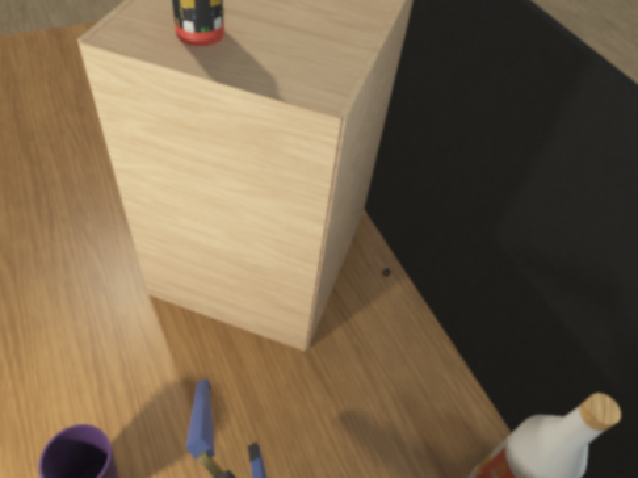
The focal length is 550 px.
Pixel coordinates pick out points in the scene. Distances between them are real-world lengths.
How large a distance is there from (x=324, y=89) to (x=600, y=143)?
0.595 metres

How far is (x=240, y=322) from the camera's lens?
0.854 metres

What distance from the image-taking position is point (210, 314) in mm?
869

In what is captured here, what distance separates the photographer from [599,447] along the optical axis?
1.106 m

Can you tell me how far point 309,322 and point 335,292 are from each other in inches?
6.01

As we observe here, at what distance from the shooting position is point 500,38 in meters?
1.043

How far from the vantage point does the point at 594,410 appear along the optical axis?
1.676 ft

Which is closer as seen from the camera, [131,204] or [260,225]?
[260,225]

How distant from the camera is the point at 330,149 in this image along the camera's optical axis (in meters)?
0.530

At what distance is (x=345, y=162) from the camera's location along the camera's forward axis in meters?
0.595

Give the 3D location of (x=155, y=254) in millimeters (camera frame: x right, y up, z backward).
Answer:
(-237, -22, -788)

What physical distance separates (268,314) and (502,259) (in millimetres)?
642

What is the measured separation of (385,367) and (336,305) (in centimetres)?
13.1

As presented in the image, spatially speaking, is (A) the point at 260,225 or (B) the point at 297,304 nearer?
(A) the point at 260,225

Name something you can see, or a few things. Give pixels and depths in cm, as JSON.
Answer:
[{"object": "cup", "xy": [80, 465], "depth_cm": 69.5}, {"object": "bottle", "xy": [538, 460], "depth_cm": 57.7}]

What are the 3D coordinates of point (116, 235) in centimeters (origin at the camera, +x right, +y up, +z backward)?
(-35.9, 0.6, -95.9)

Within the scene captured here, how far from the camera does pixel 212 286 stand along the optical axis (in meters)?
0.803
